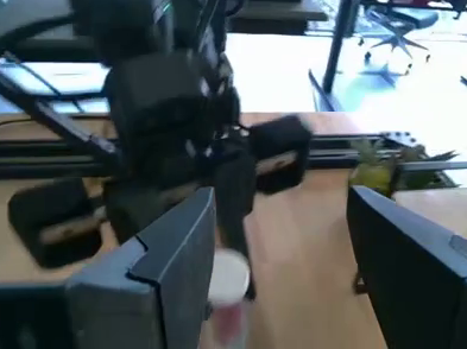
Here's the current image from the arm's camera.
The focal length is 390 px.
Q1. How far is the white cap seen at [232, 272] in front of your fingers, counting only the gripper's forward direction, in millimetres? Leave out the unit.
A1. 60

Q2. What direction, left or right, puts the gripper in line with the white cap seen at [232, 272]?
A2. left

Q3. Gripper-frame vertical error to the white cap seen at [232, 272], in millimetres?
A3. down 76

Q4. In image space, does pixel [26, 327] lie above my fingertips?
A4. no

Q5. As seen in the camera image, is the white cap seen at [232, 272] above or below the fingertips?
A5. below

